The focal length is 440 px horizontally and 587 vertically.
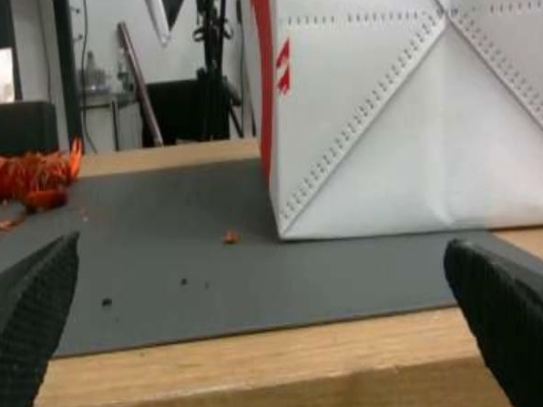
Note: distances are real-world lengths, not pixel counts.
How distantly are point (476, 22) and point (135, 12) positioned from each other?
2.760 metres

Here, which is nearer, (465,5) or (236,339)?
(236,339)

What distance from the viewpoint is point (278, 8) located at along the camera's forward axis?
251 millimetres

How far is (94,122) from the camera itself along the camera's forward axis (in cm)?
180.0

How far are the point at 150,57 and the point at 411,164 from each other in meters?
2.742

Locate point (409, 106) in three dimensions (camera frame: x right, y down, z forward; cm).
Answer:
(7.8, -4.1, 26.7)

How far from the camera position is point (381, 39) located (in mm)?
260

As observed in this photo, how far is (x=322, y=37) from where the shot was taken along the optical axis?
256 millimetres

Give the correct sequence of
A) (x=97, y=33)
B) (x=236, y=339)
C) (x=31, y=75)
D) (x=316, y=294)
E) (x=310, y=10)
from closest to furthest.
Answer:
(x=236, y=339) → (x=316, y=294) → (x=310, y=10) → (x=31, y=75) → (x=97, y=33)

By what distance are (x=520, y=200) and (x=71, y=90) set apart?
51.82 inches

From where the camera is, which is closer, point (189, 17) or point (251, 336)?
point (251, 336)

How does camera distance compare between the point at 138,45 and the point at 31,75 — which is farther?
the point at 138,45

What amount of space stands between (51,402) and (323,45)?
194 mm

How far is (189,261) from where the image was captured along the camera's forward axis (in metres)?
0.256

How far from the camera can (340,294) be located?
210mm

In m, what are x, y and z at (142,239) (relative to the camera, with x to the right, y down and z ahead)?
(-0.090, 0.019, 0.301)

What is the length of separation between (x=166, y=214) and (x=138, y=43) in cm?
262.4

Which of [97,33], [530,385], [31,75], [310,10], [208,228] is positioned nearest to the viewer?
[530,385]

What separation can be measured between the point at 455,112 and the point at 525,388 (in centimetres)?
19.4

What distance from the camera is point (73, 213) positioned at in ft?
1.234

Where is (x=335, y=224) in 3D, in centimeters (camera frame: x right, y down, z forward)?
(3.8, 1.0, 27.3)

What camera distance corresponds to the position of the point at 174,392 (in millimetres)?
150

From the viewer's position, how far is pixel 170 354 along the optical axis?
171mm
